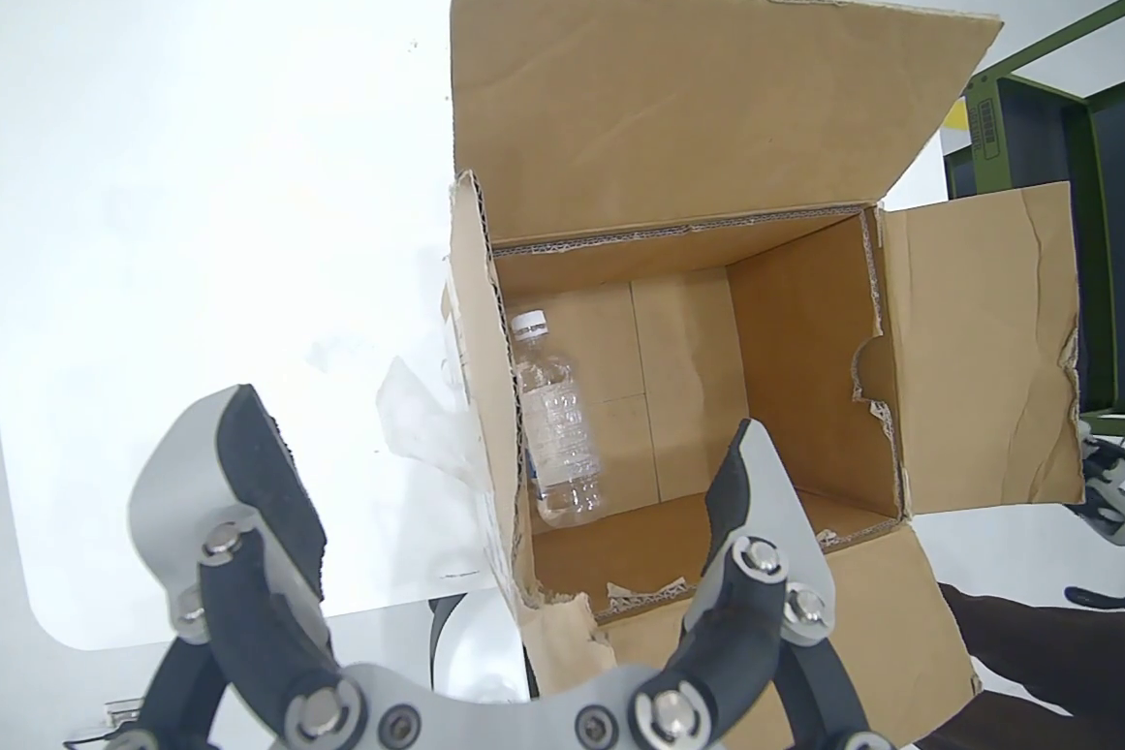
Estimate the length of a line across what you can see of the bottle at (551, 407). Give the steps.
Actual span ≈ 19.0 cm
Endpoints: (530, 311), (577, 524)
Span in pixels = √((577 − 530)² + (524 − 311)²) = 218 px
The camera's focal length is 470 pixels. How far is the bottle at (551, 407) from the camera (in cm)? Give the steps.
Depth = focal length × actual span / span in pixels = 470 × 19.0 / 218 = 41.0 cm
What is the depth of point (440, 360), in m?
0.422
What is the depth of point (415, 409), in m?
0.419
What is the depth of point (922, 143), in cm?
27.5
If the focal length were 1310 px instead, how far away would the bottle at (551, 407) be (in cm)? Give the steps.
Depth = focal length × actual span / span in pixels = 1310 × 19.0 / 218 = 114.2 cm
